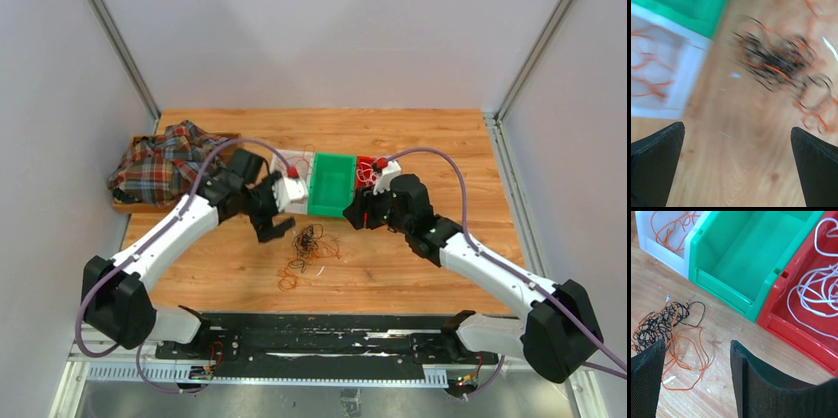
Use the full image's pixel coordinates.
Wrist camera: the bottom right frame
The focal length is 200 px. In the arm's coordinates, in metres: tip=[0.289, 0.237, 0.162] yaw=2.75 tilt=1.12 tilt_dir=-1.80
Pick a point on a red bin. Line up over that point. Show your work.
Red bin: pixel (798, 338)
Where the gripper would land: (735, 355)
Offset right in the image ≈ 0.082 m
Offset up in the image ≈ 0.017 m
Image right, in the arm's axes = (cos(yaw), sin(yaw)) = (cos(2.75), sin(2.75)) = (-0.924, 0.382)
Image up, in the arm's axes = (-sin(yaw), cos(yaw)) = (-0.382, -0.924)
Move = offset right * image right + offset up * image up = 0.082 * (-0.924, 0.382) + 0.017 * (-0.382, -0.924) = (-0.082, 0.016) m
New position = tip + move = (0.289, 0.237) + (-0.082, 0.016) = (0.207, 0.253) m
Length of the move = sqrt((-0.082)^2 + 0.016^2) = 0.084 m
Lined up already (within 0.02 m)? 0.084 >= 0.02, so no
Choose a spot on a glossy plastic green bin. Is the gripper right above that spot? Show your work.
Glossy plastic green bin: pixel (719, 292)
Where the gripper would land: (735, 355)
Offset right in the image ≈ -0.012 m
Offset up in the image ≈ 0.084 m
Image right, in the arm's axes = (cos(yaw), sin(yaw)) = (cos(2.75), sin(2.75)) = (-0.924, 0.382)
Image up, in the arm's axes = (-sin(yaw), cos(yaw)) = (-0.382, -0.924)
Move = offset right * image right + offset up * image up = -0.012 * (-0.924, 0.382) + 0.084 * (-0.382, -0.924) = (-0.021, -0.082) m
New position = tip + move = (0.289, 0.237) + (-0.021, -0.082) = (0.268, 0.155) m
Length of the move = sqrt((-0.021)^2 + (-0.082)^2) = 0.085 m
Lined up (within 0.02 m)? 0.085 >= 0.02, so no
